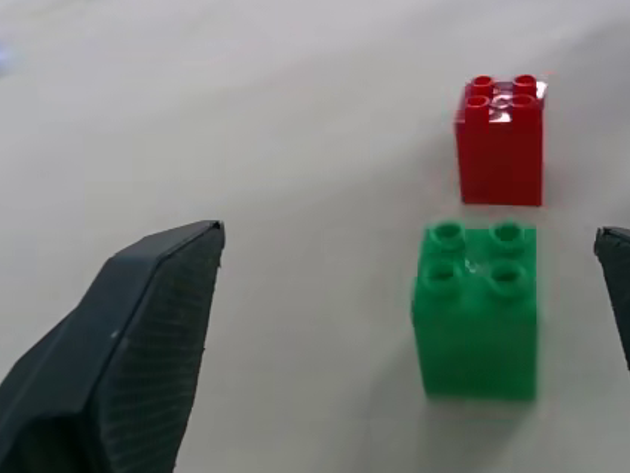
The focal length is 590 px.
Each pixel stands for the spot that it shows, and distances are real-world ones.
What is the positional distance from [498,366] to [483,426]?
1.9 cm

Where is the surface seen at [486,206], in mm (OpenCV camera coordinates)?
(72, -13, 240)

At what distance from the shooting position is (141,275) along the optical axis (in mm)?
76

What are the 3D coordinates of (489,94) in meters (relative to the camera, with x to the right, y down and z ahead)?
(0.071, -0.057, 0.229)

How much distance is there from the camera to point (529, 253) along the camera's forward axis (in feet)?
0.517

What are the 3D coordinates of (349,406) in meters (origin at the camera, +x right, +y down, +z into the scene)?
(0.011, 0.050, 0.176)

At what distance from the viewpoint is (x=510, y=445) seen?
15.7 cm

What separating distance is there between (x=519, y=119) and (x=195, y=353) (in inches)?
6.53

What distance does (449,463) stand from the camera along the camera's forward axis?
0.157m

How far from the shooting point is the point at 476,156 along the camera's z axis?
226 millimetres

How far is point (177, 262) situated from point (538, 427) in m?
0.121

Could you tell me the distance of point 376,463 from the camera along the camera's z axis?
0.530ft

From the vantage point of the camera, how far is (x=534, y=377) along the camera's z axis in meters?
0.157

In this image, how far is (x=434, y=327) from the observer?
154mm

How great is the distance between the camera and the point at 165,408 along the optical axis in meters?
0.077
